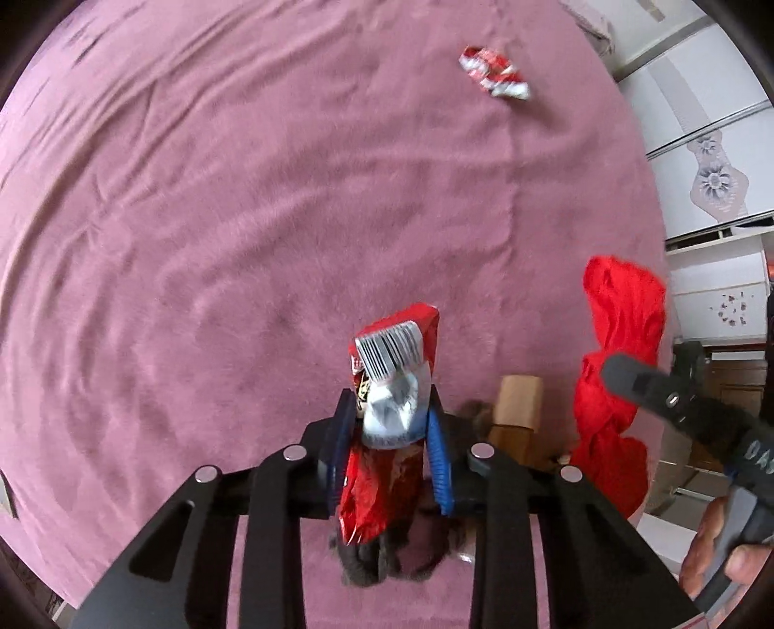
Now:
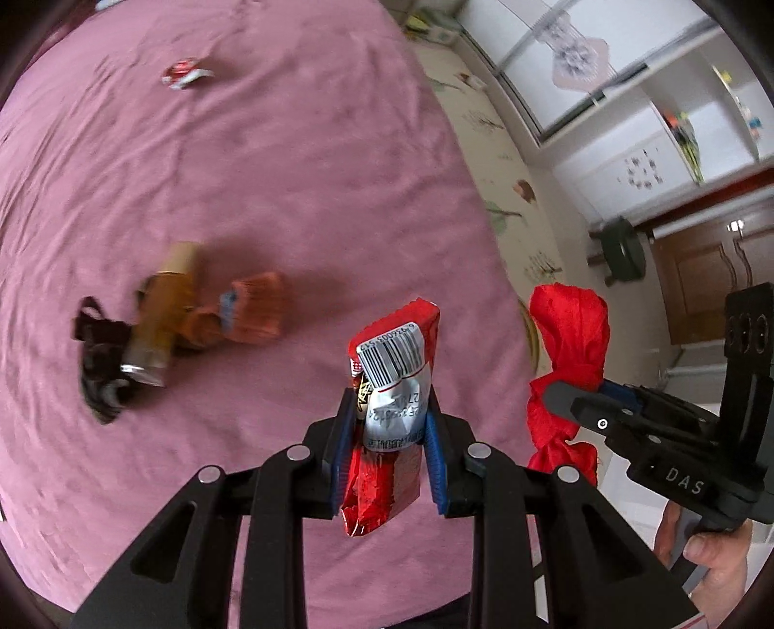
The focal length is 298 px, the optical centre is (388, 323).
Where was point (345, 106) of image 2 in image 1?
[634, 235]
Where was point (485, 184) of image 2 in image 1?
hidden
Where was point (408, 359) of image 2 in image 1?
moved
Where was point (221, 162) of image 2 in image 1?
[560, 263]
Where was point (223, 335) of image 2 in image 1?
hidden
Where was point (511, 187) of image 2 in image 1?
hidden
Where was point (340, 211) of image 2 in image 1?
hidden
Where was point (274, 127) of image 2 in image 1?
[597, 236]
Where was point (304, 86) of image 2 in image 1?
[608, 186]
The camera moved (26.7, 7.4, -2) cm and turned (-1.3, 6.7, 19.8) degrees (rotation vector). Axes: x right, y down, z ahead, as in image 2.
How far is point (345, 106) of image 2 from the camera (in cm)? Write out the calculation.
Same point in image 1: (634, 235)
Lens distortion: too large to triangulate
Depth by eye ≈ 30.4 cm
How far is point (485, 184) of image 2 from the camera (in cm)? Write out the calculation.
Same point in image 1: hidden, so can't triangulate
Depth by eye ≈ 105.8 cm
